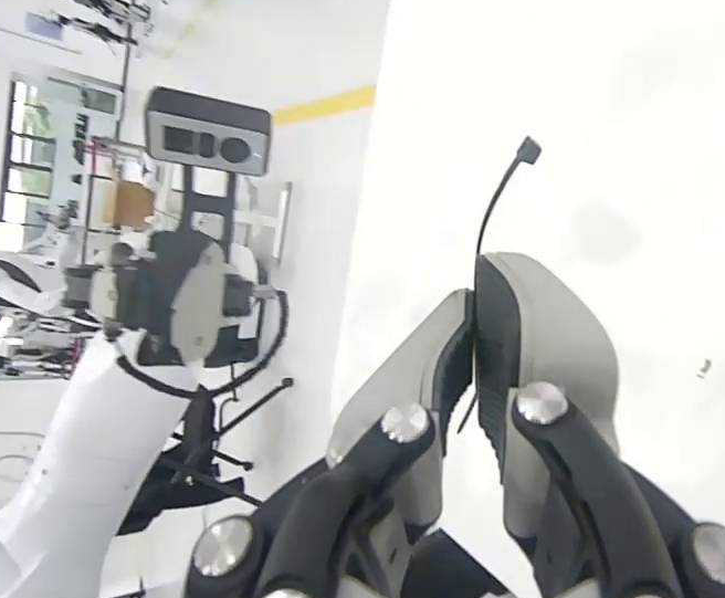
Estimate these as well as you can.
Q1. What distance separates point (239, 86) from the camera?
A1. About 159.7 in.

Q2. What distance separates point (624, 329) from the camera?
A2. About 11.6 in.

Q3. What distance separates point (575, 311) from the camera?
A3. About 3.8 in.

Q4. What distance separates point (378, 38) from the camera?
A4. About 83.5 in.

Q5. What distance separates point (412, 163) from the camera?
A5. About 21.5 in.

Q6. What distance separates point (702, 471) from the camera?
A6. About 9.6 in.

